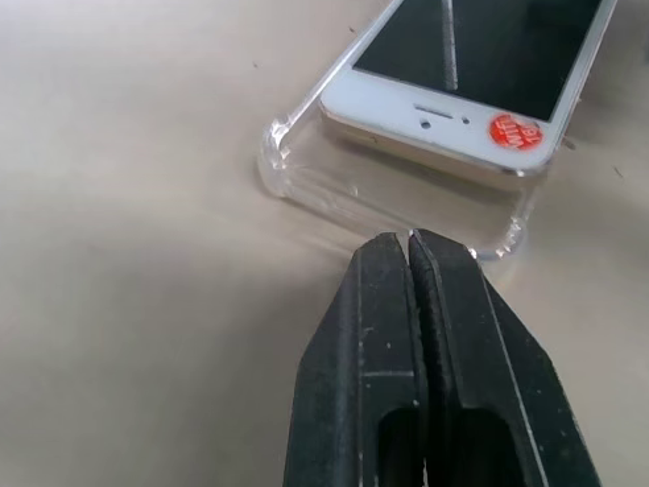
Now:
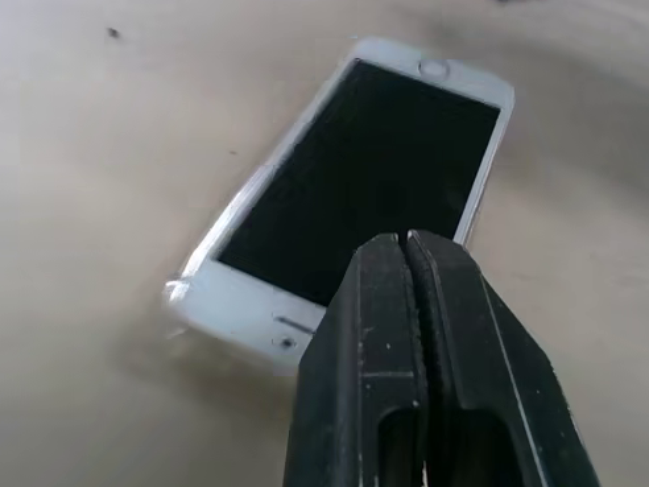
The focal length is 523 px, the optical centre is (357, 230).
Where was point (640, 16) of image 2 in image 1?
out of view
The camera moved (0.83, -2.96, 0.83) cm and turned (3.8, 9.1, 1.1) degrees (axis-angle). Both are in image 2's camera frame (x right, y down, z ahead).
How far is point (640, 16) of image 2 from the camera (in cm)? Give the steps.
Match in image 1: out of view, so can't triangulate
Depth ≈ 23.1 cm
